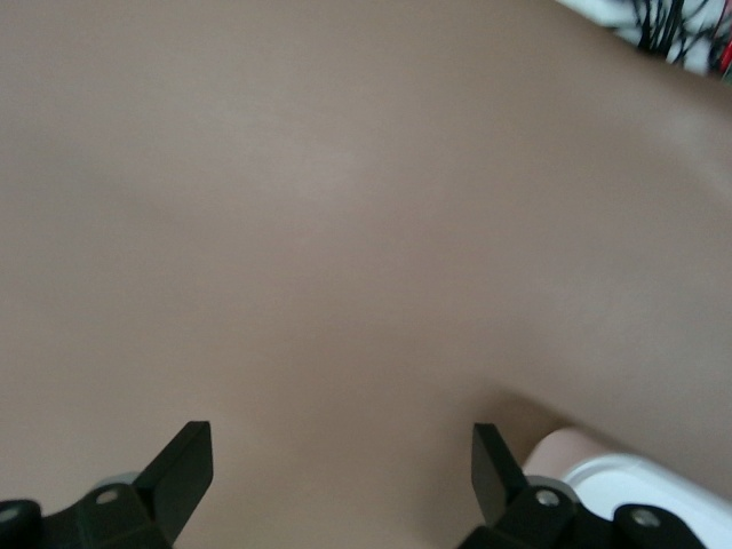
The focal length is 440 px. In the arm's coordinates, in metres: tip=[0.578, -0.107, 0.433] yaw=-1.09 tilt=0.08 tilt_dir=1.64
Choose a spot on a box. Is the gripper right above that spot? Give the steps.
Box: at (623, 475)
Spot straight below the gripper: (387, 308)
Error right in the image ≈ 0.237 m
Error up in the image ≈ -0.152 m
Image right, in the arm's axes = (cos(yaw), sin(yaw)) = (cos(-1.09), sin(-1.09)) = (0.462, -0.887)
Image up, in the arm's axes = (-sin(yaw), cos(yaw)) = (0.887, 0.462)
Move = error right * image right + error up * image up = 0.237 * (0.462, -0.887) + (-0.152) * (0.887, 0.462) = (-0.025, -0.280) m
Goal = tip + move = (0.578, -0.107) + (-0.025, -0.280) = (0.553, -0.387) m
Length of the move = sqrt((-0.025)^2 + (-0.280)^2) = 0.281 m
Lined up (within 0.02 m)? 0.281 >= 0.02, so no
